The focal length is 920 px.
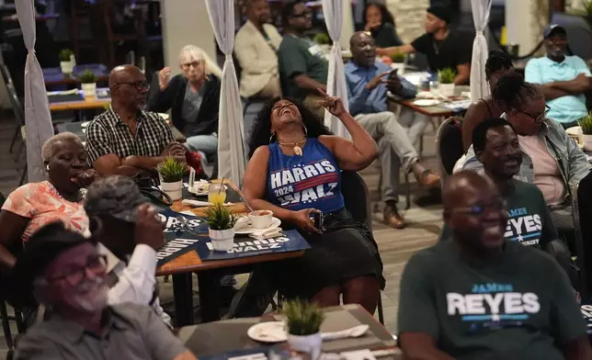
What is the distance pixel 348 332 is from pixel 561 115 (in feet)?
13.7

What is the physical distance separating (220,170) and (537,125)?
2.33m

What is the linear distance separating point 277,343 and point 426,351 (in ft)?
1.54

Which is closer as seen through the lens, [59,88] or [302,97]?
[302,97]

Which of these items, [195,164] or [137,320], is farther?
[195,164]

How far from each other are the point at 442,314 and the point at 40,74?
12.2ft

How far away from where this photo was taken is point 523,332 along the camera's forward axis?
262cm

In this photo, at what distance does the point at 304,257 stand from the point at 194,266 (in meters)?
0.75

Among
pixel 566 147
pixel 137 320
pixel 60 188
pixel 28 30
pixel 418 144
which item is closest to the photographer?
pixel 137 320

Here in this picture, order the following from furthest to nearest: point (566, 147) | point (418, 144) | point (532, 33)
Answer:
point (532, 33) → point (418, 144) → point (566, 147)

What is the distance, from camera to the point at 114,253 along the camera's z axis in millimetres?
2959

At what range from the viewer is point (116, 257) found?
2.90m

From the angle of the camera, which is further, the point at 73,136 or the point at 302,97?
the point at 302,97

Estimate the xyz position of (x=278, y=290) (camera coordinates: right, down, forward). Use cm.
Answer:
(-8, 51, 421)

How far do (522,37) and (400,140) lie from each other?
14.6 ft

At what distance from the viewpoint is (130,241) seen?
3027 mm

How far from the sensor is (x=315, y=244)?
4168 millimetres

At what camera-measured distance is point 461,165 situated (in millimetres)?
4086

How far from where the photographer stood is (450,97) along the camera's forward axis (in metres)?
6.91

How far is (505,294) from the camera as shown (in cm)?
262

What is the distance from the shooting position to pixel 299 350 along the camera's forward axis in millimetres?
2600

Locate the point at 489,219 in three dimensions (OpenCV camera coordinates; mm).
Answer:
(563, 114, 2670)

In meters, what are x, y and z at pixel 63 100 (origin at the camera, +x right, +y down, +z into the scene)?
(-1.80, -0.62, 7.12)
